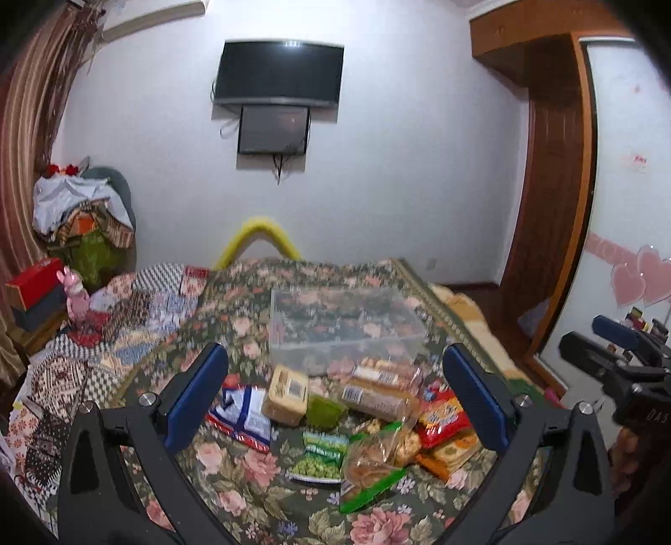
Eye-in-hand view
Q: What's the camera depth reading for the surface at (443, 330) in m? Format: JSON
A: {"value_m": 0.511}
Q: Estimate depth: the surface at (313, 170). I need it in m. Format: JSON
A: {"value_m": 1.468}
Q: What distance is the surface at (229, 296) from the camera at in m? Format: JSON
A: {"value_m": 0.615}
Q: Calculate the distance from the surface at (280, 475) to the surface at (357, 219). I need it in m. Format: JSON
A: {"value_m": 1.558}
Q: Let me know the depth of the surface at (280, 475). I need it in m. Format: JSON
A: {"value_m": 0.224}
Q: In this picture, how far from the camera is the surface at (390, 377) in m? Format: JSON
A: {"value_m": 0.320}
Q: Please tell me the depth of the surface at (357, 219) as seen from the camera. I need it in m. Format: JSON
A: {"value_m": 1.657}
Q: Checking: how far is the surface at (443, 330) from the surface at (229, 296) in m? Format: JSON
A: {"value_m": 0.517}
